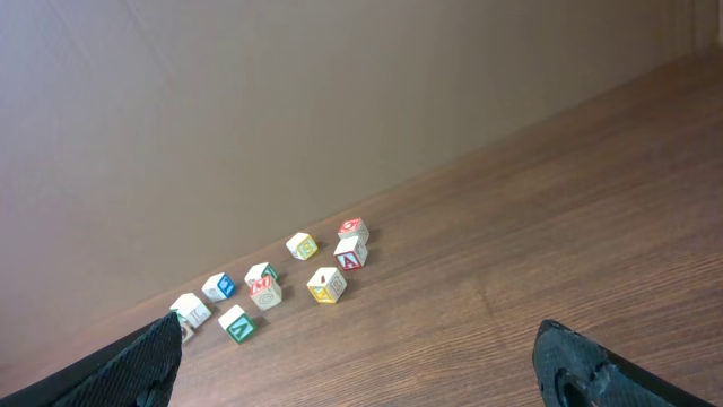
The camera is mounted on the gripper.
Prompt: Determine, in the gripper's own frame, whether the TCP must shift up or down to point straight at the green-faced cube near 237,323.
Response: Go down.

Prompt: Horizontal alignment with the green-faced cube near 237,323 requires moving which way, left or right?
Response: Left.

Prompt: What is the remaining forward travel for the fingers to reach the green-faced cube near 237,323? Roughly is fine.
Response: 11 in ahead.

